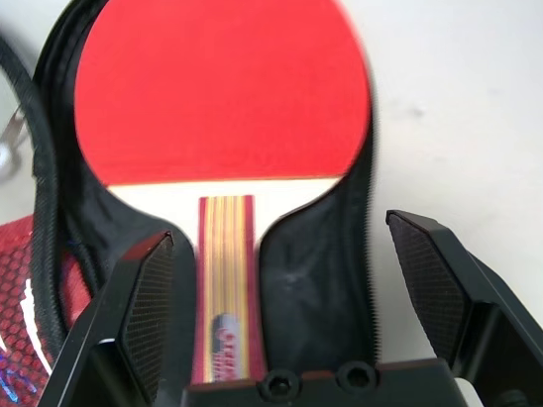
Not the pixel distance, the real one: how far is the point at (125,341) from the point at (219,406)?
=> 1.2 in
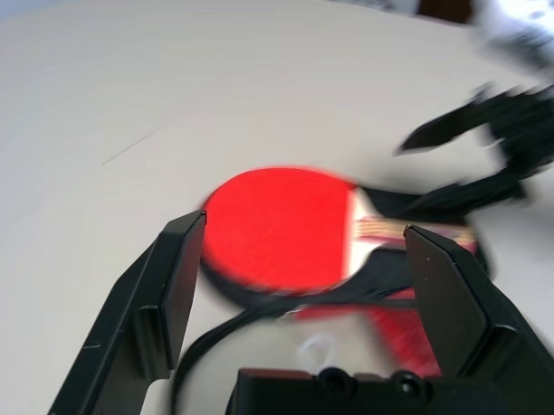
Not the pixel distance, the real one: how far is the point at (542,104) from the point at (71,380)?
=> 12.2 in
